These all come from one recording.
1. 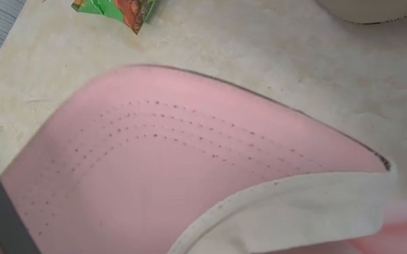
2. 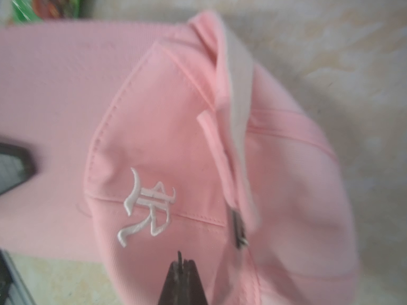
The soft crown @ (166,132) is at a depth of 10.6 cm.
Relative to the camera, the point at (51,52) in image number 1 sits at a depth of 48.8 cm.
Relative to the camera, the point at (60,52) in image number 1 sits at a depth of 47.8 cm.
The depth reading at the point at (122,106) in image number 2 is 9.4 cm.
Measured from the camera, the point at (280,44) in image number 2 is 13.8 cm away.
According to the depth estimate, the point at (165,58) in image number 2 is 9.4 cm from the camera.
